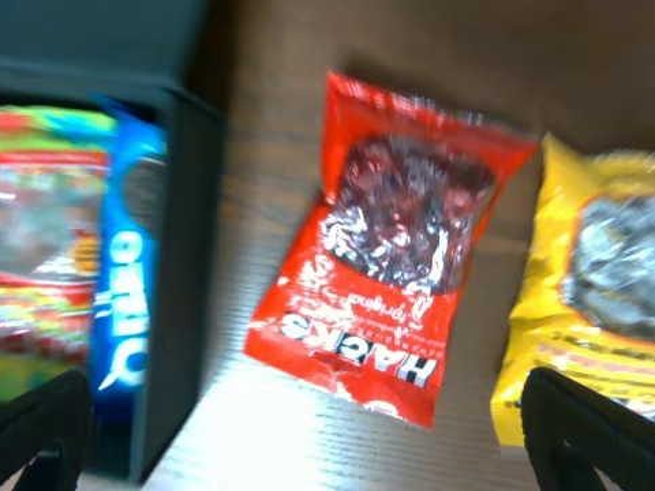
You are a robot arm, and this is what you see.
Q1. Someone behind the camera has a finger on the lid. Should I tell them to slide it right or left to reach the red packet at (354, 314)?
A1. right

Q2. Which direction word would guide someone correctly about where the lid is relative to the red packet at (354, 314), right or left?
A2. left

